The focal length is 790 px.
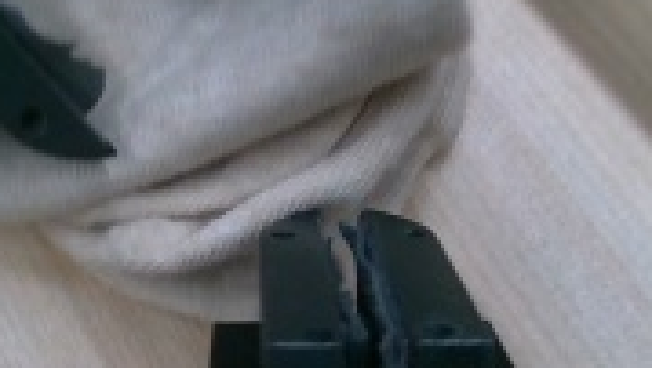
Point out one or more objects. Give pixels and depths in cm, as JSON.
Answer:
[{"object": "folded cream knit cloth", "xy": [231, 96], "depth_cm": 9.5}]

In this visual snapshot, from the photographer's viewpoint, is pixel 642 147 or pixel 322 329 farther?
pixel 642 147

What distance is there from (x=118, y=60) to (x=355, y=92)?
0.102ft

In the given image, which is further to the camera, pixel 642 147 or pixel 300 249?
pixel 642 147

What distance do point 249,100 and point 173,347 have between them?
0.152 ft

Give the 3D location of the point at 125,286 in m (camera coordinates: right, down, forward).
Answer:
(-0.031, 0.016, 0.120)

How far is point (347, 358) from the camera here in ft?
0.224

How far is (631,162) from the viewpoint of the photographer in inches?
5.26

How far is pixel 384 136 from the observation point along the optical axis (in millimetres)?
99

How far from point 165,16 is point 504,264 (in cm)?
6.4

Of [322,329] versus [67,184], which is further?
[67,184]

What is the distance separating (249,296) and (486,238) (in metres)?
0.042

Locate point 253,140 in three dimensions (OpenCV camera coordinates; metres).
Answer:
(-0.009, -0.005, 0.094)

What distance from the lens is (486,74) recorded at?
0.456ft

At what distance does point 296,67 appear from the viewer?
9.3cm

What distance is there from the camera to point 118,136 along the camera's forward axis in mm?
100

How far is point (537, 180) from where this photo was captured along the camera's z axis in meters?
0.132

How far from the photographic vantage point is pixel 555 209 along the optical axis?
130mm
